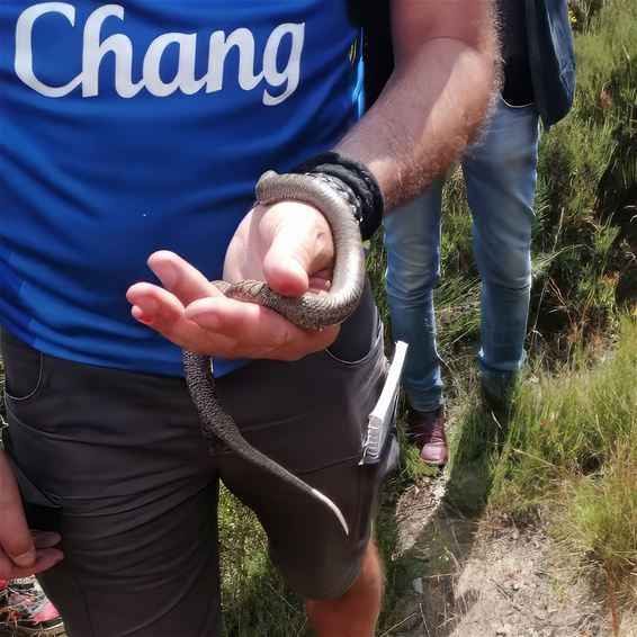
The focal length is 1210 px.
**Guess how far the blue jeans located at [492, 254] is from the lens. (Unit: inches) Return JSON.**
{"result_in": 118.6}

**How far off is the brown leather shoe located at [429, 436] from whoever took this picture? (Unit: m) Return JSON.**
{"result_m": 3.195}

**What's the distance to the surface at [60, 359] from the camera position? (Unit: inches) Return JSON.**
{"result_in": 72.9}

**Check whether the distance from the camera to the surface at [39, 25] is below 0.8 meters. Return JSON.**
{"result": false}

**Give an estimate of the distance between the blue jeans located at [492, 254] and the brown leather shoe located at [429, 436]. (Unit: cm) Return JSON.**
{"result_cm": 52.1}

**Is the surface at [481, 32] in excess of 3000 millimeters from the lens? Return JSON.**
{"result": false}

